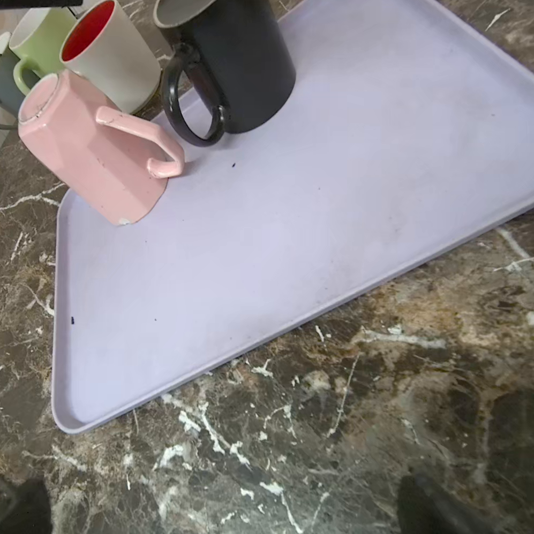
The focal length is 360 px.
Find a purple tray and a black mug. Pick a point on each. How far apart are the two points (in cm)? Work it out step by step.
Purple tray: at (421, 140), depth ≈ 23.0 cm
Black mug: at (214, 19), depth ≈ 24.3 cm
Offset in the image plane ≈ 15.6 cm
Depth offset = 24.3 − 23.0 = 1.3 cm
Distance = √(offset in the image plane² + depth offset²) = √(15.6² + 1.3²) = 15.7 cm
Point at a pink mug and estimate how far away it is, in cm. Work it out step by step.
Position in the image: (100, 147)
Opposite edges: (64, 181), (122, 112)
Size in pixels = √((122 − 64)² + (181 − 112)²) = 90 px
Real size ≈ 7.1 cm
Distance from the camera = focal length × real size ÷ size in pixels = 360 × 7.1 ÷ 90 = 28.4 cm
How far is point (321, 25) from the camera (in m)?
0.320
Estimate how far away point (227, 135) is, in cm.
32.8
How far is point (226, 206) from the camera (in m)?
0.294
